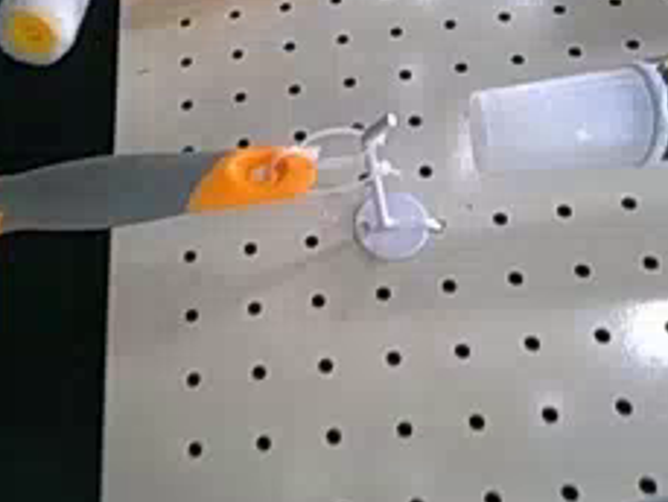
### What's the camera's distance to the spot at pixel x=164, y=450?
About 26.6 centimetres from the camera.

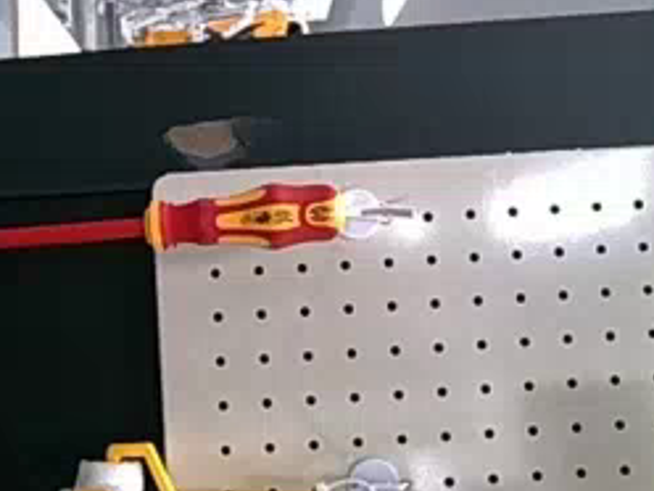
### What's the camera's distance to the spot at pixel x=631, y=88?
About 46.2 centimetres from the camera.

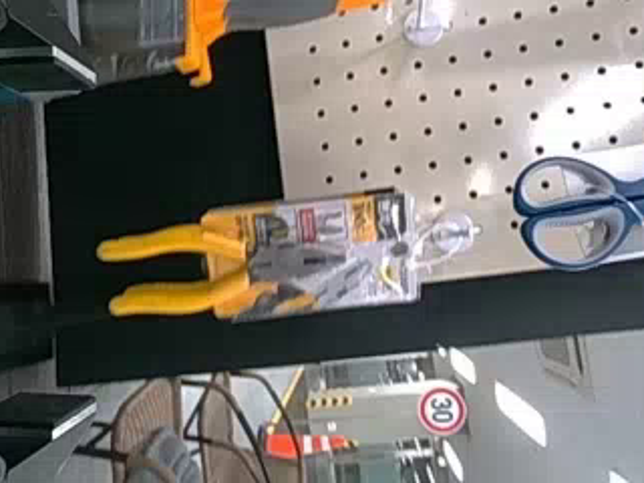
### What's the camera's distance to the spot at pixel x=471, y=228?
About 36.1 centimetres from the camera.

